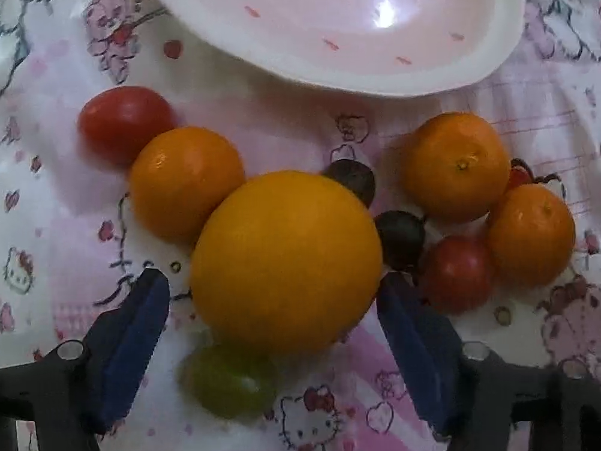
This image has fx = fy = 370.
### Tell me how wide the larger orange seen at (287, 261) is. Report lengths in m.
The breadth of the larger orange seen at (287, 261) is about 0.059 m.

### How far does the larger orange seen at (287, 261) lie from the point of view of this shot (m)?
The z-distance from the camera to the larger orange seen at (287, 261) is 0.098 m.

